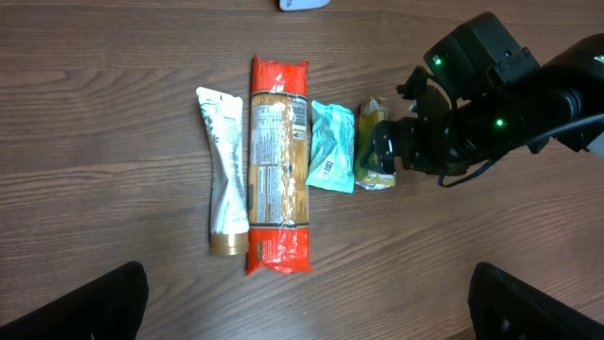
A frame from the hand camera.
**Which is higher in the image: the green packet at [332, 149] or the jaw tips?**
In the image, the green packet at [332, 149] appears higher than the jaw tips.

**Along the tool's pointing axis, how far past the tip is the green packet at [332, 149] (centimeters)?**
That'd be 33.9 centimeters.

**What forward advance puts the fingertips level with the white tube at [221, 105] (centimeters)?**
The white tube at [221, 105] is 32.8 centimeters ahead.

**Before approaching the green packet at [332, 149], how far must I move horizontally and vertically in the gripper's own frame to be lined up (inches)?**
It's 1.7 inches to the right and 3.7 inches down in the gripper's frame.

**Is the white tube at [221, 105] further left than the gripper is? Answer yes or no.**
yes

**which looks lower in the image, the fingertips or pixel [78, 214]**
The fingertips are lower in the image.

